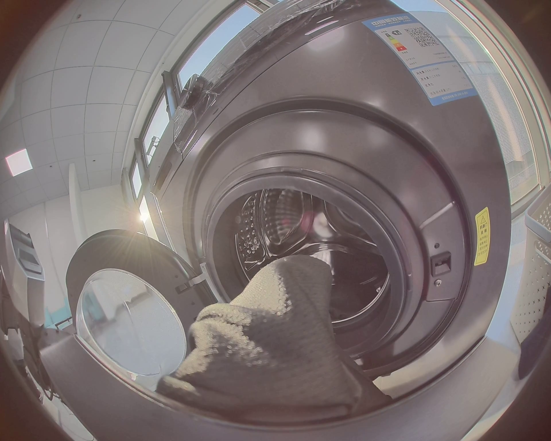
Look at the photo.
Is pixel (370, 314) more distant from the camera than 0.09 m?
Yes.
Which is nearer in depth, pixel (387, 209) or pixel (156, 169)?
Pixel (387, 209).
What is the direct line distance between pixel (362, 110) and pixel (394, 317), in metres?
0.217 m.
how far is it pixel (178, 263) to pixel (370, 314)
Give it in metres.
0.375 m.
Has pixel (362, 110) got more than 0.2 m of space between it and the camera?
No.
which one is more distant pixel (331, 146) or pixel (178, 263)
Pixel (178, 263).
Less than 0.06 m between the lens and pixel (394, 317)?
No.
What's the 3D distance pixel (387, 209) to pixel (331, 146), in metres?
0.077 m.
